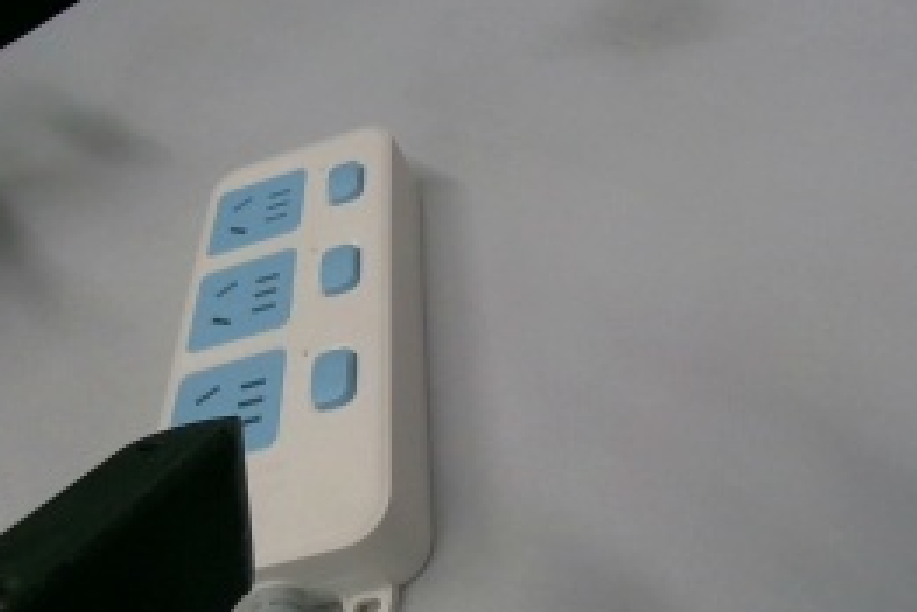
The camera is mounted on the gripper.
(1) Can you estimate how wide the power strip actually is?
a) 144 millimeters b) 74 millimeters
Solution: b
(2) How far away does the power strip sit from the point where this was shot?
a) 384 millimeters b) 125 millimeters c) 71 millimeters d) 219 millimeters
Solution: d
